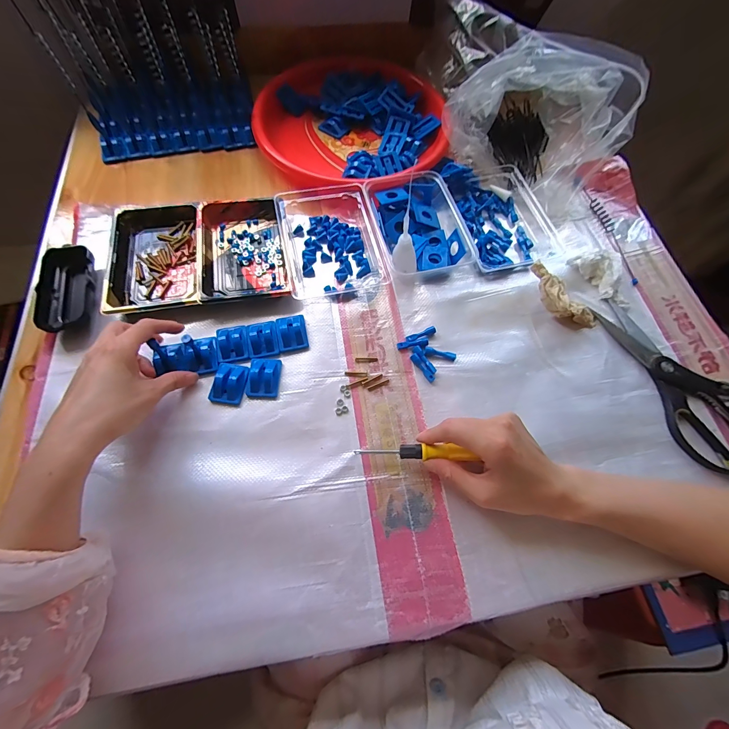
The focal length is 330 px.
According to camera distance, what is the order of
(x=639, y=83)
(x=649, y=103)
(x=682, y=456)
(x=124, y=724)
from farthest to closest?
1. (x=649, y=103)
2. (x=124, y=724)
3. (x=639, y=83)
4. (x=682, y=456)

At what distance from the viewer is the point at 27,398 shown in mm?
353

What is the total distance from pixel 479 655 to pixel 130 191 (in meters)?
0.771

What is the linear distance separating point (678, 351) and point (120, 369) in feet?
2.025

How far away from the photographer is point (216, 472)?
33.3cm

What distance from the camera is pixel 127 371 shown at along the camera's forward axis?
0.298 metres

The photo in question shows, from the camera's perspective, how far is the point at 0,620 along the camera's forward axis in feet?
0.666

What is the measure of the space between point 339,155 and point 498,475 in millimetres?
512

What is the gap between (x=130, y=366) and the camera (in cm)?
30.2

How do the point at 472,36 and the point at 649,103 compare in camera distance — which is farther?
the point at 649,103

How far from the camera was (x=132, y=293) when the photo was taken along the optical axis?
41.1cm

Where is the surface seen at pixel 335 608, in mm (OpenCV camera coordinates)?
(-25, 211, 289)

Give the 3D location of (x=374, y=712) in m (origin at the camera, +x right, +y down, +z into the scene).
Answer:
(0.010, 0.365, 0.348)

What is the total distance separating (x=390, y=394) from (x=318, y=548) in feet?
0.547

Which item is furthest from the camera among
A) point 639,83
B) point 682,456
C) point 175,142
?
point 175,142

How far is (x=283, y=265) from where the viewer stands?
43.8cm

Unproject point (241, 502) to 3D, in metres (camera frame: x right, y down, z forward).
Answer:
(-0.118, 0.132, 0.320)

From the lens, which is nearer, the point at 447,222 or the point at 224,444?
the point at 224,444

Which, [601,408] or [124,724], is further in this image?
[124,724]

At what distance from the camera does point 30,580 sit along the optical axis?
0.211m

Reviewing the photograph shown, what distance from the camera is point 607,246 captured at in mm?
475

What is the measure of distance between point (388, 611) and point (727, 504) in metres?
0.317

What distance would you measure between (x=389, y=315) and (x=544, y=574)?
309mm
